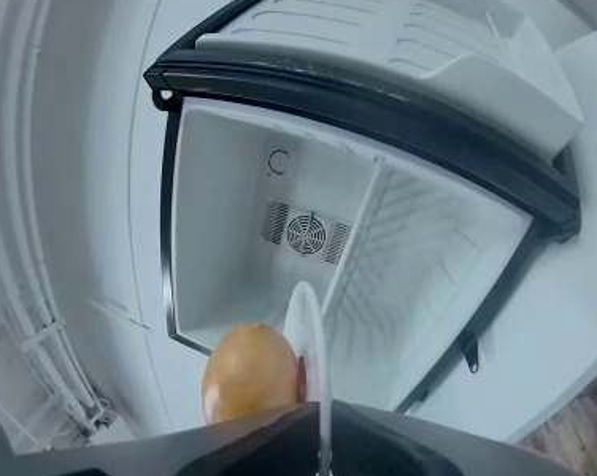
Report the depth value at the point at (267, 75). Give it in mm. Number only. 206
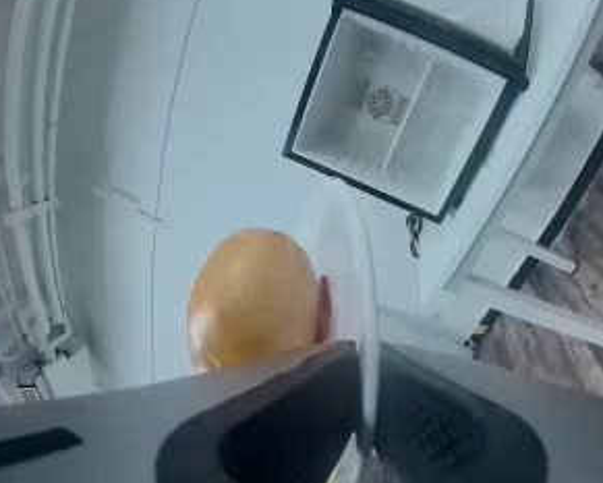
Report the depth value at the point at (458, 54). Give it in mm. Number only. 550
